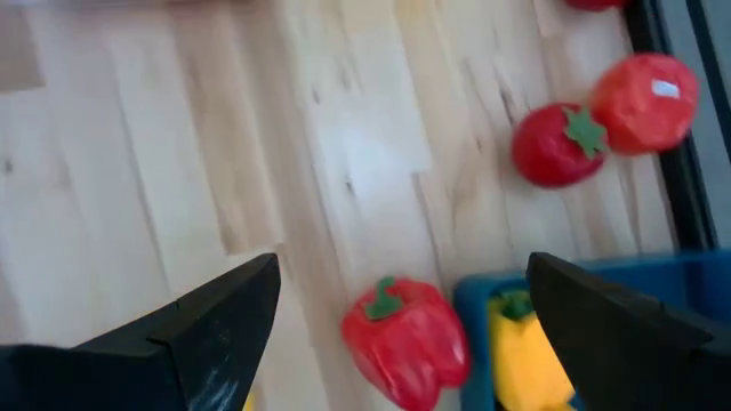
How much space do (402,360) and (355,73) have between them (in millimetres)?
216

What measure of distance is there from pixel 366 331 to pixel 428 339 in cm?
4.0

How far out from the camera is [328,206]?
29.0 centimetres

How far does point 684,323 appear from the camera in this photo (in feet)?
0.213

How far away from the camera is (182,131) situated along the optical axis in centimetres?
27.1

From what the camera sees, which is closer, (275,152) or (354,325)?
(354,325)

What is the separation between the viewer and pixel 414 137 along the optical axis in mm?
306

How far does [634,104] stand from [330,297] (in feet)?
0.913

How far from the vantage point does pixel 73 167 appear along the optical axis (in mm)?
256

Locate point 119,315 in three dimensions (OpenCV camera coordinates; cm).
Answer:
(-17.7, 7.6, 25.8)

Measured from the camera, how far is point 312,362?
0.283 m

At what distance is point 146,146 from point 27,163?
75 millimetres

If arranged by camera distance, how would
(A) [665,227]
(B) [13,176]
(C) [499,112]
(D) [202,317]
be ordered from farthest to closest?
(A) [665,227] → (C) [499,112] → (B) [13,176] → (D) [202,317]

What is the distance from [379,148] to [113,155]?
19.5 centimetres

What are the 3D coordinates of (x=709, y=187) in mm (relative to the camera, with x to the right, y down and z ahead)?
(318, -19, 344)

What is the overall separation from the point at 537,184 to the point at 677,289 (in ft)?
0.636

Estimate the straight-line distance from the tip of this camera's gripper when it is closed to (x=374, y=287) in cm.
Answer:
19.0

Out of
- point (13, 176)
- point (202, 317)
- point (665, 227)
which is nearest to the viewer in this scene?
point (202, 317)

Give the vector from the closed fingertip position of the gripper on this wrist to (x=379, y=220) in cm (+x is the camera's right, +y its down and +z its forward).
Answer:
(-0.3, -0.8, 18.9)

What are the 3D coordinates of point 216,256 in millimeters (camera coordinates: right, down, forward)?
(-114, 36, 272)

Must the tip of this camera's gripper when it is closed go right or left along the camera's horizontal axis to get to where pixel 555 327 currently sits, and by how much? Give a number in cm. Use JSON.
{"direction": "right", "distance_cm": 3.6}

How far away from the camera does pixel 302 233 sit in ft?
0.936

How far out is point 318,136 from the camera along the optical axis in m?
0.291

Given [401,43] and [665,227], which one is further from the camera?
[665,227]

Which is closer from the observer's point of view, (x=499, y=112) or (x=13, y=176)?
(x=13, y=176)

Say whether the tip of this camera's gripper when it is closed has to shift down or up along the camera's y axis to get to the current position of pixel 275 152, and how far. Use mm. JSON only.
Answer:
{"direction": "up", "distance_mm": 61}

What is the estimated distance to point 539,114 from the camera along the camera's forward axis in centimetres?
27.7
